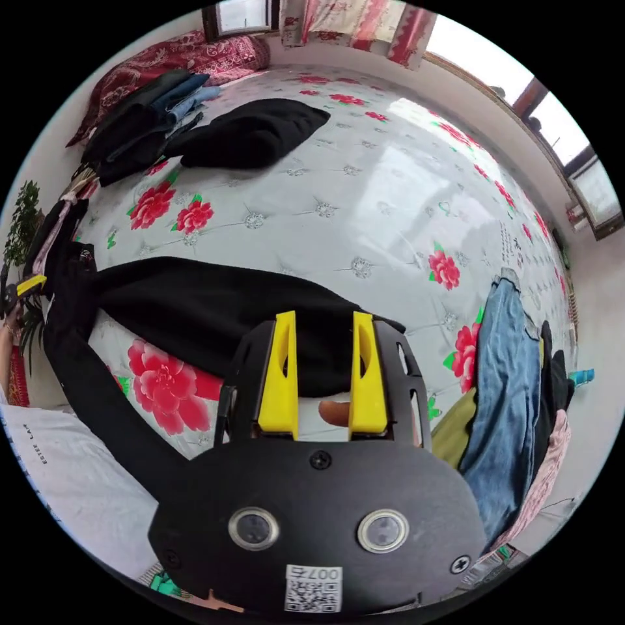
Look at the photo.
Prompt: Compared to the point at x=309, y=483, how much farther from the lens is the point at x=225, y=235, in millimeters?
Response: That's about 238 mm.

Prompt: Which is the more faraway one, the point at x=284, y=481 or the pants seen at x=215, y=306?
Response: The pants seen at x=215, y=306 are further.

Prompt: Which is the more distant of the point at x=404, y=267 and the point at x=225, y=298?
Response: The more distant is the point at x=404, y=267.

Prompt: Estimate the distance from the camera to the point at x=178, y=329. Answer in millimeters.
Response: The depth is 235 mm.

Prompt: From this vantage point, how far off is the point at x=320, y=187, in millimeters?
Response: Depth: 303 mm.

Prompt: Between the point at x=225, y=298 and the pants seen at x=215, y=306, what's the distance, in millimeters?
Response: About 19 mm.

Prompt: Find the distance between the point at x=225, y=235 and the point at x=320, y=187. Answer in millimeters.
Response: Just about 202 mm.

